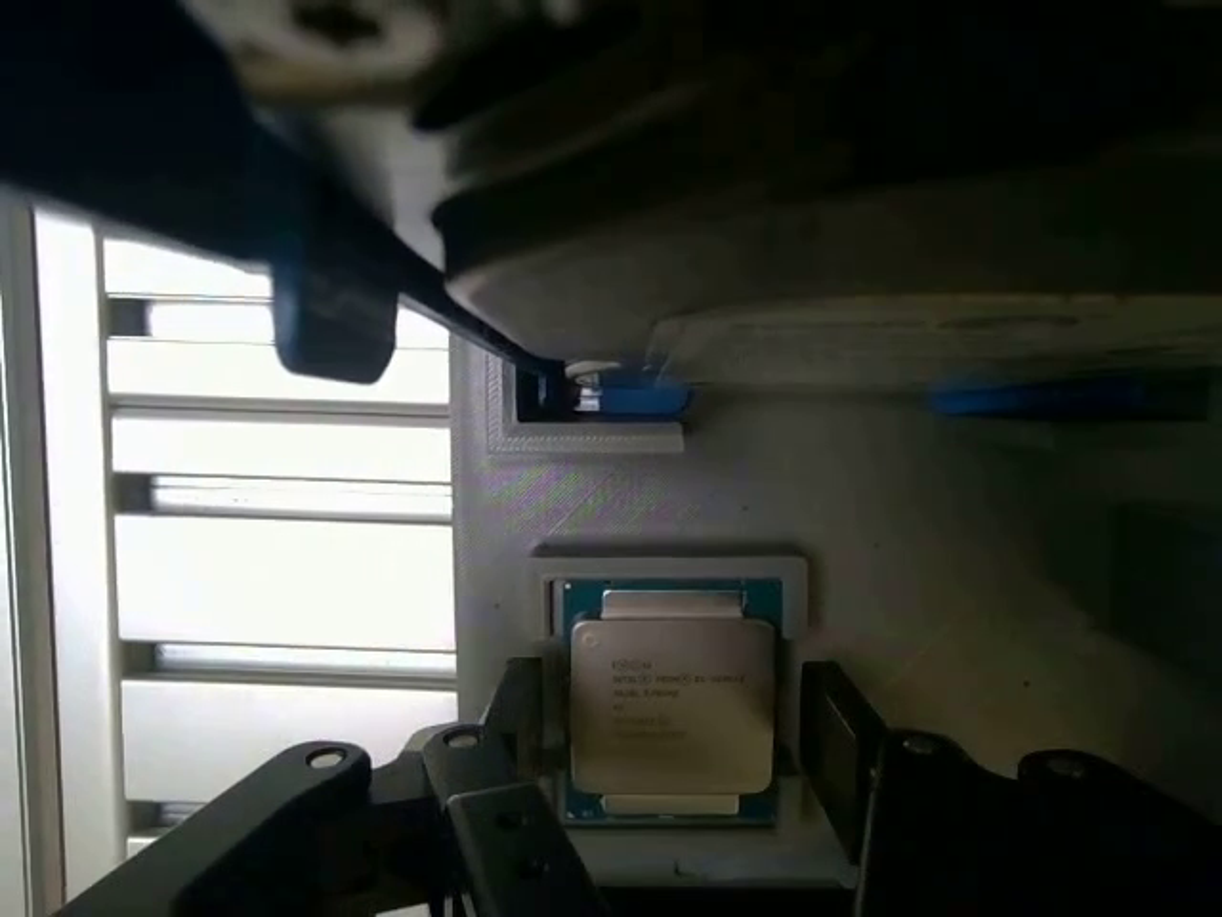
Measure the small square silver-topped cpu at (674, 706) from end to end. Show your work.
Actual size ≈ 4.2 cm
Endpoints: (569, 706), (774, 706)
Apparent size = 774 - 569 = 205 px
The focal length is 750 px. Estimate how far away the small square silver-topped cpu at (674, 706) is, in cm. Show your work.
Depth = focal length * actual size / apparent size = 750 * 4.2 / 205 = 15.4 cm
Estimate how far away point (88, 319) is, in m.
0.17
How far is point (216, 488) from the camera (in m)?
0.17
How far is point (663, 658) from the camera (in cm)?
15.3
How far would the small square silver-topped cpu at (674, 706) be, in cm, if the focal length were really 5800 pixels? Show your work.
Depth = focal length * actual size / apparent size = 5800 * 4.2 / 205 = 118.8 cm
